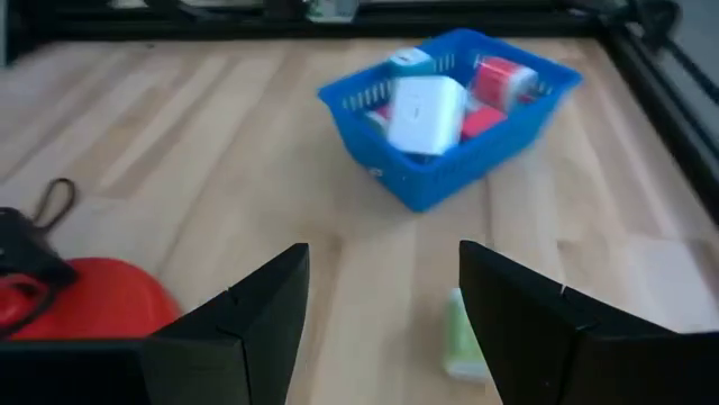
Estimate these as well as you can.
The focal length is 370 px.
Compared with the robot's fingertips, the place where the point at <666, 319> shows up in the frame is lower.
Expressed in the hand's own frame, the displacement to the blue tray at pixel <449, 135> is 1.7 inches right, 0.6 inches up and 4.8 inches forward.
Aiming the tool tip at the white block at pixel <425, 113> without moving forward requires 1.1 inches right and 1.1 inches up.
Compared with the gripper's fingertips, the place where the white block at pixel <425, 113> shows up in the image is higher.
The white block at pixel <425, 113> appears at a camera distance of 8.3 inches.
